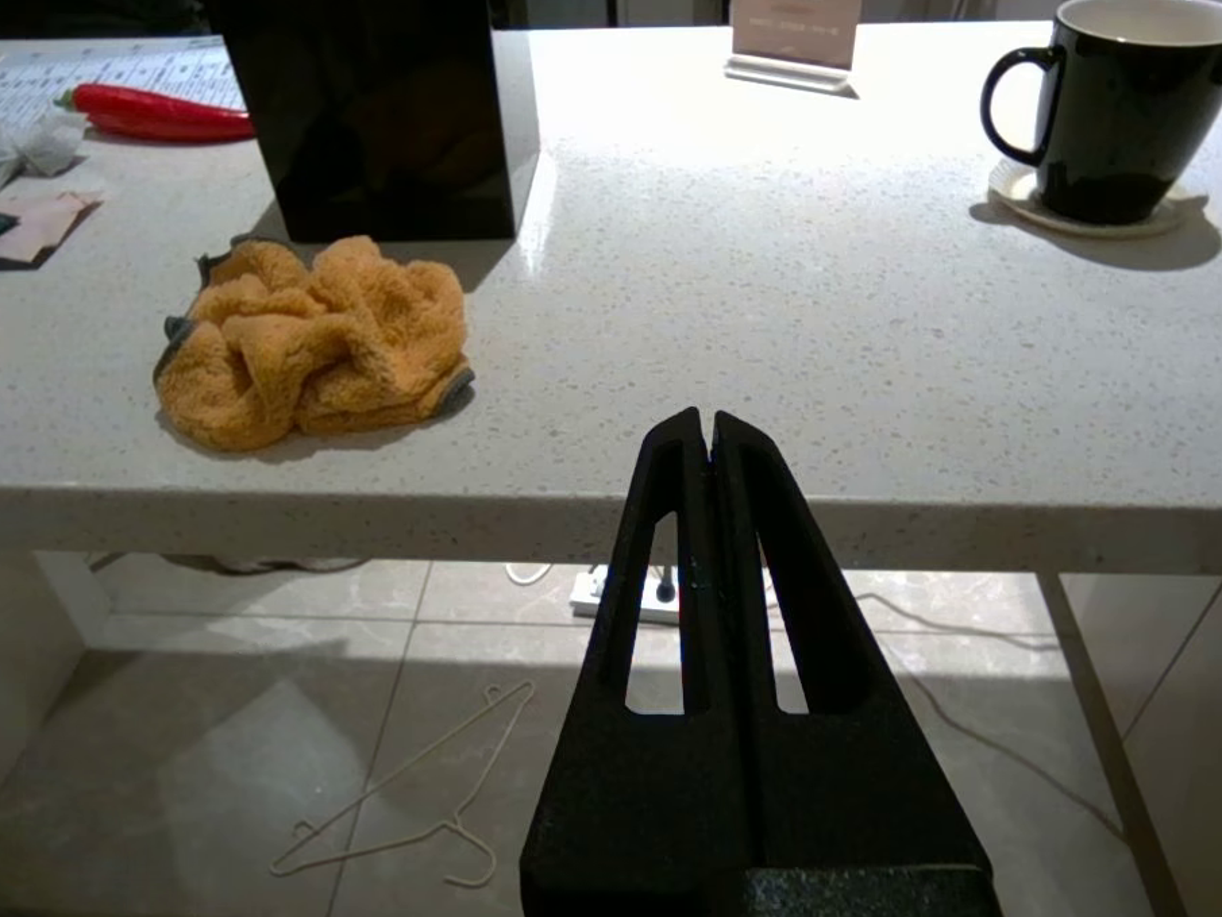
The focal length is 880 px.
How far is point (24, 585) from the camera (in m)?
1.320
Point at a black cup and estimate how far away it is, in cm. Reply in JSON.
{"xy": [1144, 54], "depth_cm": 42.0}
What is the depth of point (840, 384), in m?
0.389
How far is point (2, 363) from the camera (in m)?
0.419
